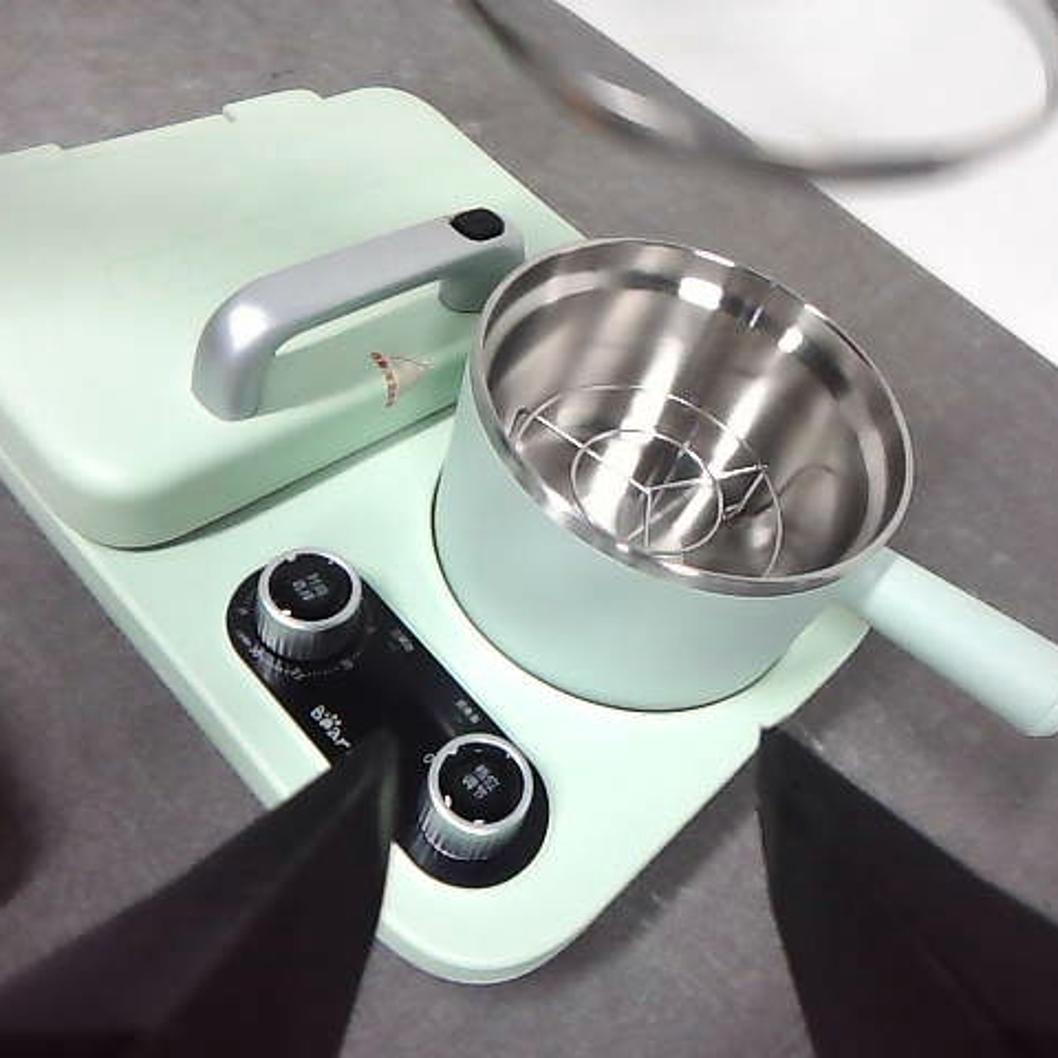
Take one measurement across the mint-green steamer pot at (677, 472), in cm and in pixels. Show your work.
Actual span ≈ 14.4 cm
Edge pixels: (755, 679), (780, 287)
Span in the image = sqrt((780 - 755)^2 + (679 - 287)^2) = 393 px
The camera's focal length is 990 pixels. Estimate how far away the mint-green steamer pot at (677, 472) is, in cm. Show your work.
Depth = focal length * actual span / span in the image = 990 * 14.4 / 393 = 36.3 cm
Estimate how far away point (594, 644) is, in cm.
32.3
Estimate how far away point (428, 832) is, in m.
0.30
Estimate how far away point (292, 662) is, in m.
0.32
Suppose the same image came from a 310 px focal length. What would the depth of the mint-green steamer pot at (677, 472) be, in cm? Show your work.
Depth = focal length * actual span / span in the image = 310 * 14.4 / 393 = 11.4 cm
